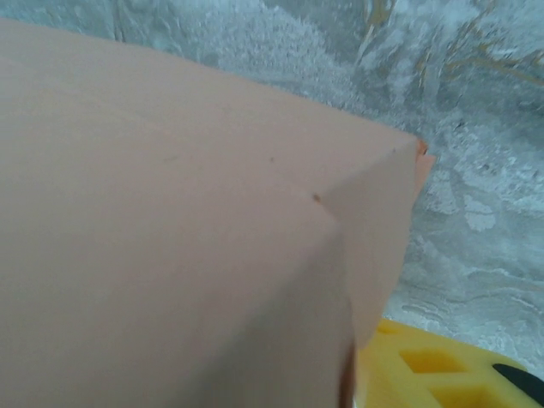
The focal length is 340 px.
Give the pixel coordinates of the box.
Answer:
[171,240]

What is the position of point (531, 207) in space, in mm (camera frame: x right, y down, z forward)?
(111, 1, 141)

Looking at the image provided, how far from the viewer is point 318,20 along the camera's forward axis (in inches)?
7.33

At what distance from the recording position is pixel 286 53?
191 millimetres

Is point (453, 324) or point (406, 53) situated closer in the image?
point (453, 324)

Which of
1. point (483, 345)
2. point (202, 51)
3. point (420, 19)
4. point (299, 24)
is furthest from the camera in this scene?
point (202, 51)

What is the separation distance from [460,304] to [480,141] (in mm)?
74

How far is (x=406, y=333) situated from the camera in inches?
3.03

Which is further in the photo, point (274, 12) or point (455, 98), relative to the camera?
point (274, 12)

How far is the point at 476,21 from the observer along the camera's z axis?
0.16m

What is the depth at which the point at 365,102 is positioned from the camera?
171mm

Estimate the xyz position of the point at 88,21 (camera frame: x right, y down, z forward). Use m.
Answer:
(-0.140, -0.139, 0.254)

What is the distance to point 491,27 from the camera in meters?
0.15

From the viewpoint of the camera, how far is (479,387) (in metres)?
0.06

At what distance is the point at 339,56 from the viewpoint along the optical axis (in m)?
0.18

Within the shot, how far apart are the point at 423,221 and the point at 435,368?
96mm

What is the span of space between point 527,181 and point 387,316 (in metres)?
0.09
